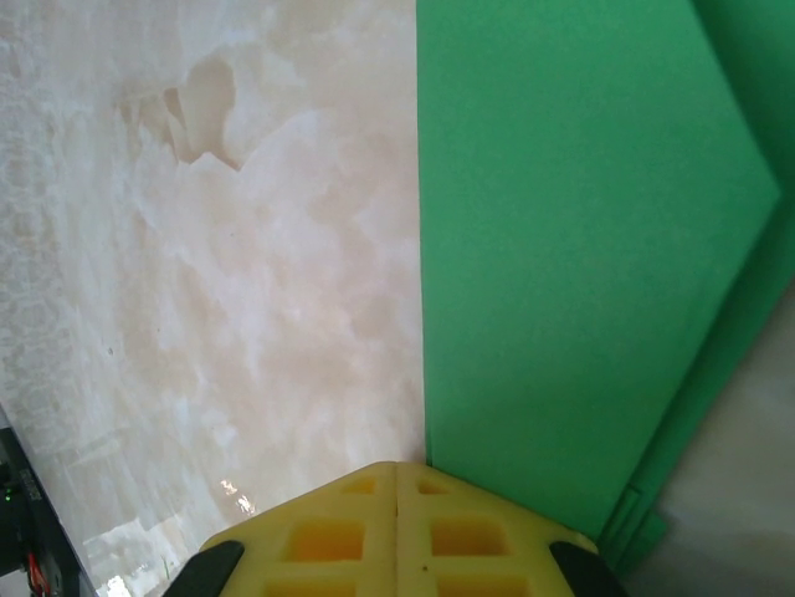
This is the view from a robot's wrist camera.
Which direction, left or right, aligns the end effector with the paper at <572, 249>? The paper at <572, 249> is positioned to the gripper's right.
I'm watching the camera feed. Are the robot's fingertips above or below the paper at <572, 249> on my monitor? The robot's fingertips appear below the paper at <572, 249> in the image.
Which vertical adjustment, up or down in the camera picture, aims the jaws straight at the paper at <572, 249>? To point right at the paper at <572, 249>, the image-frame shift for the gripper is up.
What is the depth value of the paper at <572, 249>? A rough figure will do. The camera sees the paper at <572, 249> at a depth of 0.06 meters.
